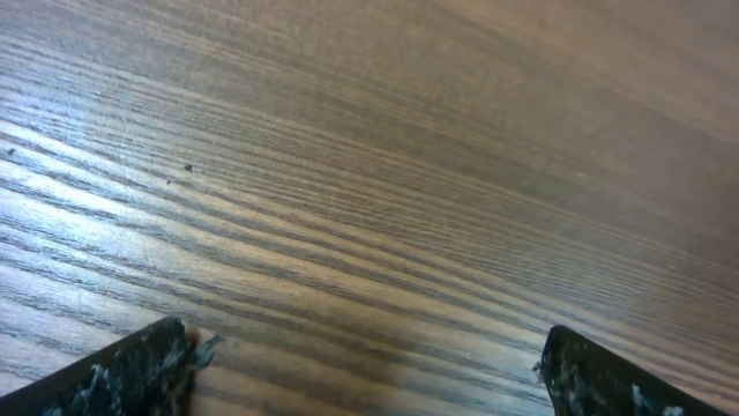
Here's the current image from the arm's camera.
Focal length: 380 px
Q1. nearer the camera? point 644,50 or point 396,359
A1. point 396,359

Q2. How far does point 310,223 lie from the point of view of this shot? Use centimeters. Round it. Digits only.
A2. 12

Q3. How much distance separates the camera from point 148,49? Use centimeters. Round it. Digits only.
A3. 12

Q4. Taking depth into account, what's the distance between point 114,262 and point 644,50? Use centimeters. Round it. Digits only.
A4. 28

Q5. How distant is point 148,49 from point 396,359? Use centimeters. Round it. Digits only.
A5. 13

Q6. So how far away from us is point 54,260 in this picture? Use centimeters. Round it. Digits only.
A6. 10

